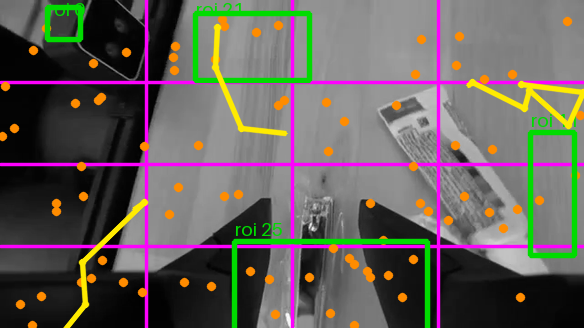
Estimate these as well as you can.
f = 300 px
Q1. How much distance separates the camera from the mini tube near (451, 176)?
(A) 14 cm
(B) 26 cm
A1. A

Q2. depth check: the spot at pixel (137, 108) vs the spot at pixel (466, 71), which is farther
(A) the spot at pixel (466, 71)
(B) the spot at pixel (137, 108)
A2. B

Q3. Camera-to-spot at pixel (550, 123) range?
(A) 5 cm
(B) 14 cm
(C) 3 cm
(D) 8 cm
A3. B

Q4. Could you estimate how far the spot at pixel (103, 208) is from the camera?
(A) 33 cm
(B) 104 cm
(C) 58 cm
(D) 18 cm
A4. D

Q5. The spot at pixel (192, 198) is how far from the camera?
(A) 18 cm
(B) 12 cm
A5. A

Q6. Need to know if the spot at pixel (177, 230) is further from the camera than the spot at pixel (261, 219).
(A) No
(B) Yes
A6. B

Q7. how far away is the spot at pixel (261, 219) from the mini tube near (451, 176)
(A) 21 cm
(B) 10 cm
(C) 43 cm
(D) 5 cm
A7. B

